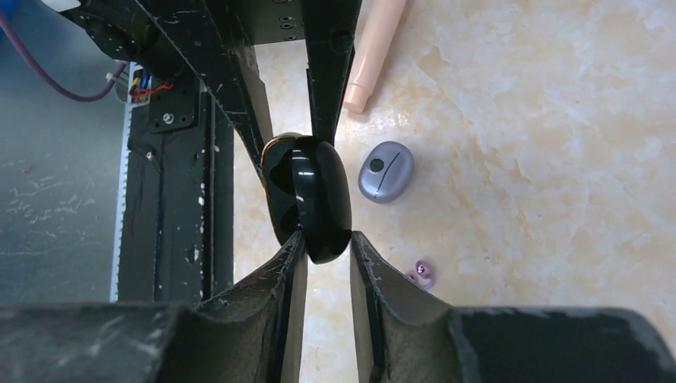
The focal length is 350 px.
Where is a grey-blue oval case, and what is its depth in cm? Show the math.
Pixel: (387, 171)
Opposite edges: (372, 200), (400, 143)
Size in the image = sqrt((400 - 372)**2 + (200 - 143)**2) = 64 px
Actual size ~ 6.2 cm
Depth = focal length * actual size / size in the image = 350 * 6.2 / 64 = 33.9 cm
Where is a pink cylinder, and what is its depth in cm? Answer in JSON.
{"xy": [371, 56], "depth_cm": 36.4}
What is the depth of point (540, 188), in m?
0.319
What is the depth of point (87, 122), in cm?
48.8
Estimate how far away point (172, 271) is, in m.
0.402
